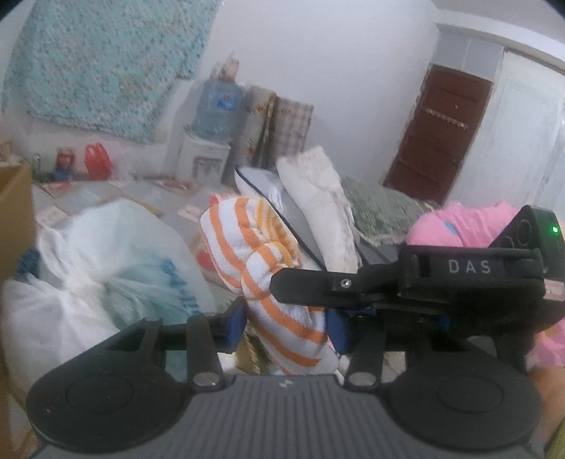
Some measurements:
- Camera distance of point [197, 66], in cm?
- around 139.8 centimeters
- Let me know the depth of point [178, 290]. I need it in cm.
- around 21.9 centimeters
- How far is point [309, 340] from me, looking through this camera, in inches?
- around 5.4 inches
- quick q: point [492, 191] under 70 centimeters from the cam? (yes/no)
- no
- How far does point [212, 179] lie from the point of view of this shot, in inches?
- around 67.5 inches
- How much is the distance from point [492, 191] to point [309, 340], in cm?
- around 256.4 centimeters
